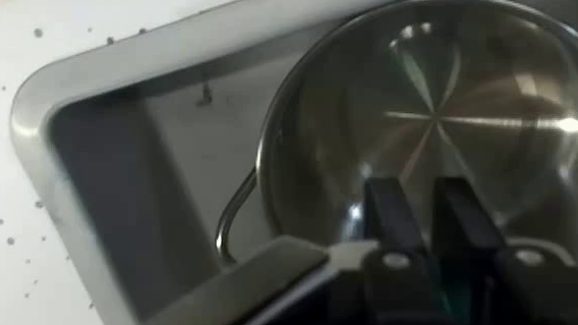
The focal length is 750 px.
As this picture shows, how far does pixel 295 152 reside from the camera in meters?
0.277

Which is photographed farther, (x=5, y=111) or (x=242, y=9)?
(x=5, y=111)

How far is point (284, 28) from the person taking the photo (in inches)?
9.15

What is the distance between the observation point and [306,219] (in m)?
0.285

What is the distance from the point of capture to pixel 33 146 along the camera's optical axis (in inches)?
10.52

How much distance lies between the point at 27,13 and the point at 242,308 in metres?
0.174

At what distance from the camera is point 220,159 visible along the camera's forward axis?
0.336 m

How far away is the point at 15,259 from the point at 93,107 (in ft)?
0.218

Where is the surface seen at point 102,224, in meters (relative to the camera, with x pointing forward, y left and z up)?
(0.286, 0.071, -0.024)

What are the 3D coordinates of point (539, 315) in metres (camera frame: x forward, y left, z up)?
(0.106, -0.036, -0.022)

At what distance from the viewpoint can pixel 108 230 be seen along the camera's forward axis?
0.944 feet

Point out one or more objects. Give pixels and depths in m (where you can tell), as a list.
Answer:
- grey sink [105, 185]: 0.291 m
- shiny metal pot [441, 73]

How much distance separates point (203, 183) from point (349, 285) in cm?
21.9

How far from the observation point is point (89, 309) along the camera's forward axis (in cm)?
29.8

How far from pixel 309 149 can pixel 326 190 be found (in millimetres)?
18

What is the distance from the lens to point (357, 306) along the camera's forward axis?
0.405ft
